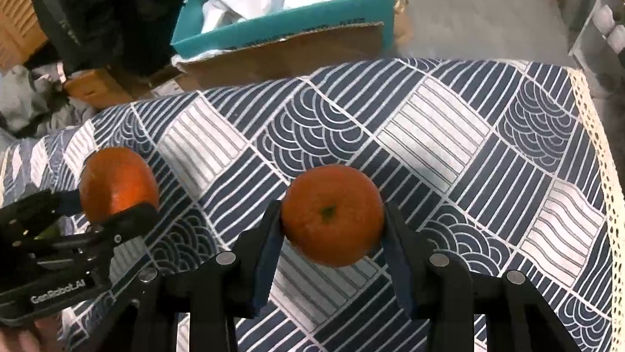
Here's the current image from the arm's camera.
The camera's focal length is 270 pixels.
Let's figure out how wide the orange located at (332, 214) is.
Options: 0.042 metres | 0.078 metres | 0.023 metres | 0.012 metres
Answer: 0.042 metres
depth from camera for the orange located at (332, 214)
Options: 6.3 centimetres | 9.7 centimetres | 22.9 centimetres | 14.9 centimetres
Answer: 9.7 centimetres
